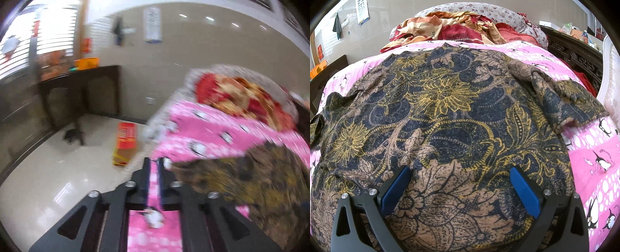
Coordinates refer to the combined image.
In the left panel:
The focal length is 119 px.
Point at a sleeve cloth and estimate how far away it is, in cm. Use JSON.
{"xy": [242, 178], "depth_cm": 22.4}
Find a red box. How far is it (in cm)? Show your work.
Location: (126, 141)
Edge pixels: (115, 142), (136, 146)
Size in the image = √((136 − 115)² + (146 − 142)²) = 21 px
Real size ≈ 19.2 cm
Distance = focal length × real size / size in the image = 119 × 19.2 / 21 = 108.8 cm
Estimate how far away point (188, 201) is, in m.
0.060
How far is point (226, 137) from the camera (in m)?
0.331
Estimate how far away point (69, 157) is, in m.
0.983
